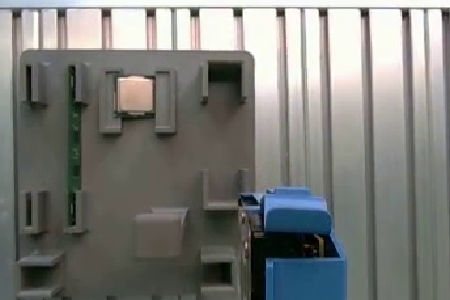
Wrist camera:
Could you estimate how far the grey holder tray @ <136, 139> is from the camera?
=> approx. 45.6 centimeters
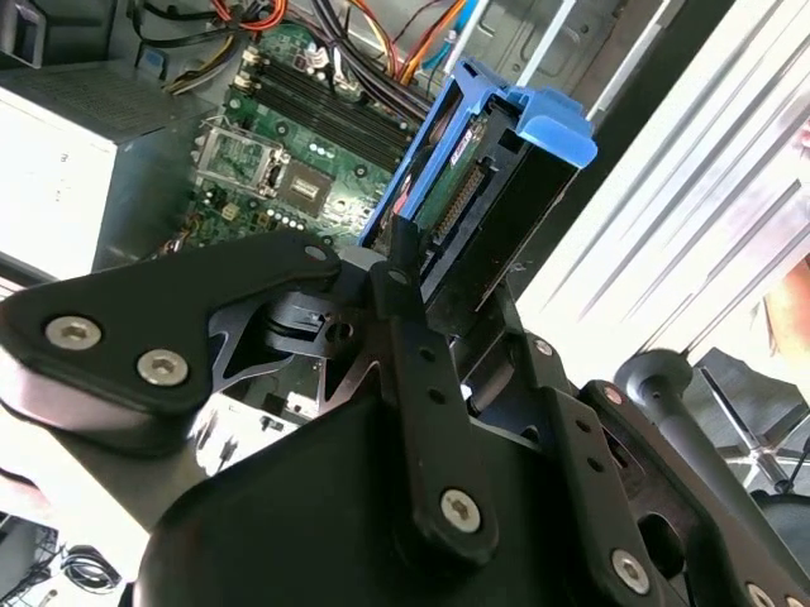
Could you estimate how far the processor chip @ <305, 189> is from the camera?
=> approx. 44.5 centimeters
